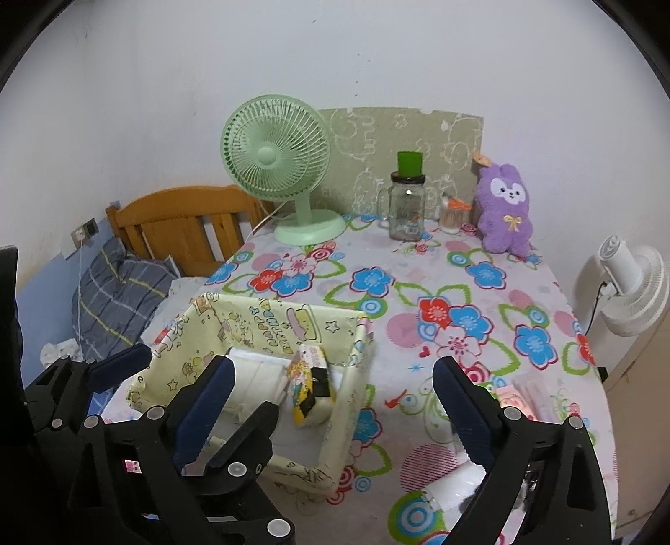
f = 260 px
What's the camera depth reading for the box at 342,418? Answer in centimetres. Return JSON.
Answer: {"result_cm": 16.0}
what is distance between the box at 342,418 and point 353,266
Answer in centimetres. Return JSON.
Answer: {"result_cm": 34.0}
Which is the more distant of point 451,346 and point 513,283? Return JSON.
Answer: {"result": "point 513,283"}
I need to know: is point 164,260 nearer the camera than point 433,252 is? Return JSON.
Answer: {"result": false}
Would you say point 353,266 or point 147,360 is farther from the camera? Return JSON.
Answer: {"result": "point 353,266"}
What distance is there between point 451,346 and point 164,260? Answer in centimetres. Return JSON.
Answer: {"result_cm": 112.0}
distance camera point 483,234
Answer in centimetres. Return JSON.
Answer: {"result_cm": 49.4}
